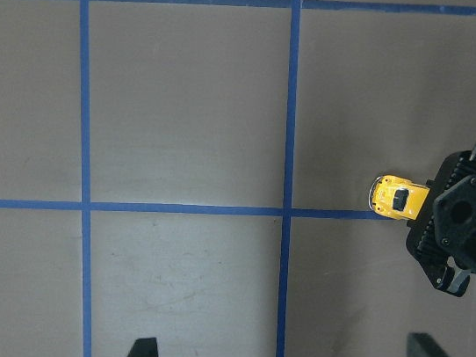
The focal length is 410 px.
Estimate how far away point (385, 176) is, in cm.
48.1
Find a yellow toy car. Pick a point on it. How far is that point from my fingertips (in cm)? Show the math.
Where the fingertips would meet: pixel (279, 345), depth ≈ 16.0 cm
Yellow toy car: pixel (397, 198), depth ≈ 44.7 cm
Ahead = object depth - fingertip depth = 44.7 - 16.0 = 28.7 cm
Right of the fingertips ≈ 15.1 cm
Down from the fingertips ≈ -5.9 cm
Distance = sqrt(ahead^2 + right^2 + down^2) = sqrt(28.7^2 + 15.1^2 + (-5.9)^2) = 33.0 cm
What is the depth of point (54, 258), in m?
0.497
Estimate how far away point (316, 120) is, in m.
0.478
